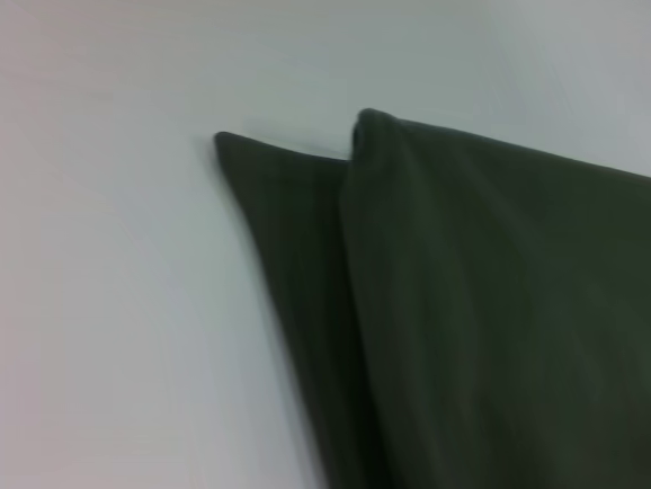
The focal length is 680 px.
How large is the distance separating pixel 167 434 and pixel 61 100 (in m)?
0.15

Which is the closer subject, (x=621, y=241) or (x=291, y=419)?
(x=291, y=419)

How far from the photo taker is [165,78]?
323 mm

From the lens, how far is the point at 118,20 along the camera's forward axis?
343 mm

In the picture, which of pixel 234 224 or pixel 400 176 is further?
pixel 400 176

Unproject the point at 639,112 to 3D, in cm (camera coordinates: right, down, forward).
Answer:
(25.6, -10.8, 56.8)

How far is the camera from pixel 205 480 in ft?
0.62

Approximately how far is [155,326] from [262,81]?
0.584ft

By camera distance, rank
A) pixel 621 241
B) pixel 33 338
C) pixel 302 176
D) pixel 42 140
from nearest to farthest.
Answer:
pixel 33 338
pixel 42 140
pixel 302 176
pixel 621 241

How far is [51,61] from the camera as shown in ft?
0.97

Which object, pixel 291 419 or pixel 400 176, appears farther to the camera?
pixel 400 176

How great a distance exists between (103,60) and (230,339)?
0.16 meters

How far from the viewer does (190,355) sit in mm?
217

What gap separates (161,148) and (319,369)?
117mm

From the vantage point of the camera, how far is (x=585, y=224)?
38.6 centimetres

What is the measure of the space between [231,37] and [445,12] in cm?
23.8

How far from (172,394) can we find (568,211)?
0.27 meters

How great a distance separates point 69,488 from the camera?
0.17m

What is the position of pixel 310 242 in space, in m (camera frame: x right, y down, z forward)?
(-0.006, -0.001, 0.278)

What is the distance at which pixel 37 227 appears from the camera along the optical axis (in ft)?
0.75

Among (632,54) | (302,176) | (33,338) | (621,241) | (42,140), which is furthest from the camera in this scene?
(632,54)

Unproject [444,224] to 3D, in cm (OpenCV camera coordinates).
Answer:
(5.6, -0.9, 32.2)

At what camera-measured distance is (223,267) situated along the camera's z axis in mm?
250
